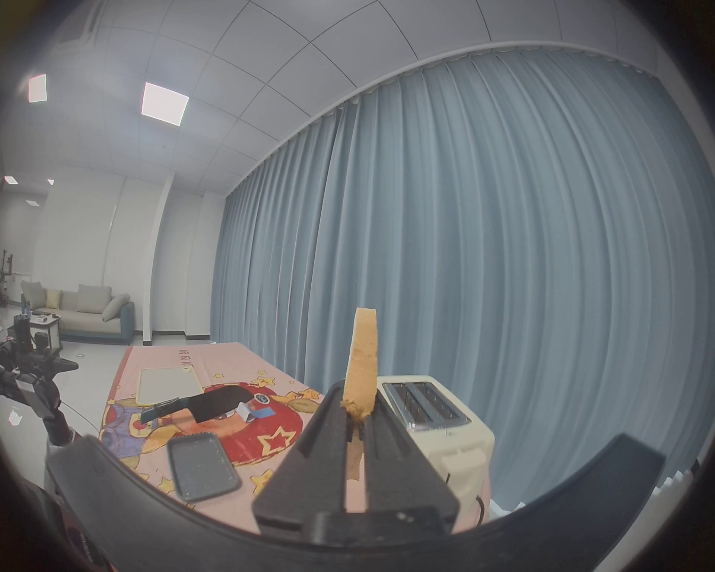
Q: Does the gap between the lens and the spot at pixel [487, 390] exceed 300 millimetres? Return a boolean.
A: true
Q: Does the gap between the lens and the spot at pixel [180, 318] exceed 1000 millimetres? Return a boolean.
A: true
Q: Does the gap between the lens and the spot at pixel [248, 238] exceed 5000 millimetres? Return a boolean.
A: false
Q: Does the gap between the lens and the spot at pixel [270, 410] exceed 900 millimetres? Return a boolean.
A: false
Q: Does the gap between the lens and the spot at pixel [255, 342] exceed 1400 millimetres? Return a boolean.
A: true
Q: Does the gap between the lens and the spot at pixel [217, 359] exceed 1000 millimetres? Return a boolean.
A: false
